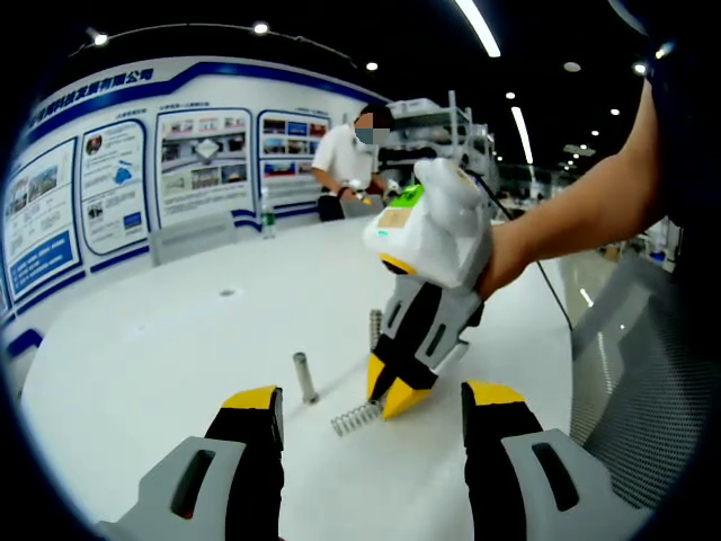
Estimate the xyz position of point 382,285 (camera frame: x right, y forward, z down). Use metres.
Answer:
(0.031, 0.473, 0.018)

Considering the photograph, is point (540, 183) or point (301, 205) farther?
point (540, 183)

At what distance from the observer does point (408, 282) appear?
0.203 metres

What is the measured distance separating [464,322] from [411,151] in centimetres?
249.9

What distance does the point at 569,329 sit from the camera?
0.908 ft

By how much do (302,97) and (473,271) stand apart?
2821 mm

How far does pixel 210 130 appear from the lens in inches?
57.39

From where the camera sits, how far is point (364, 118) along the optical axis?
1208 millimetres

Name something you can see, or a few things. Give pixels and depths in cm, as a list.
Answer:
- spring (354, 419): 18.8 cm

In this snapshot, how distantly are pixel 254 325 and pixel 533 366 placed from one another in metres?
0.397

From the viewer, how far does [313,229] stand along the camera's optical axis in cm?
111.4

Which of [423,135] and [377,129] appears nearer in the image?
[377,129]

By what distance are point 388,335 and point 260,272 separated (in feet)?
1.540

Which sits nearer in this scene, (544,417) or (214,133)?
(544,417)

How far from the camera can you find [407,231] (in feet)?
0.437

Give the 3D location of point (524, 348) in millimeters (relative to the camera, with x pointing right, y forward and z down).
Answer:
(210, 258, 96)

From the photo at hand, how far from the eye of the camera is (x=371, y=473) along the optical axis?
0.446 ft

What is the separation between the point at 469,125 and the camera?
82.77 inches
